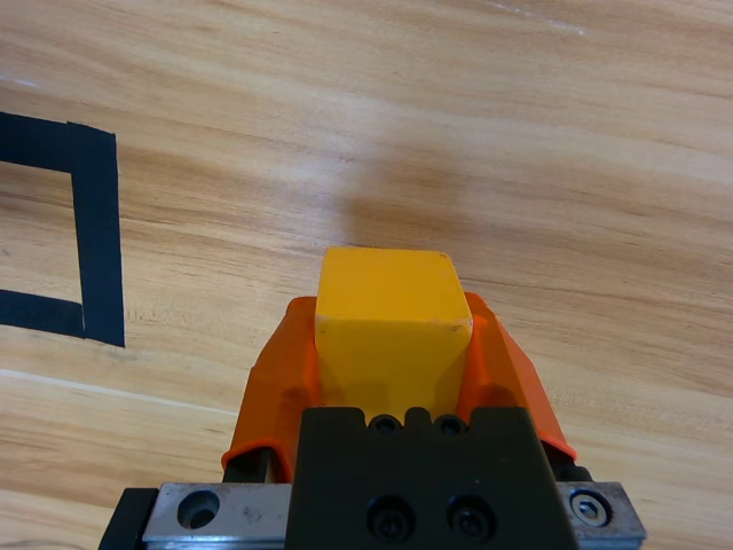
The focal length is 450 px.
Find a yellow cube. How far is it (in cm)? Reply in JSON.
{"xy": [393, 314], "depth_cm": 11.4}
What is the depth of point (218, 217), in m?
0.190
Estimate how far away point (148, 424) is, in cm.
24.0
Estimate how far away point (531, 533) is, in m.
0.063
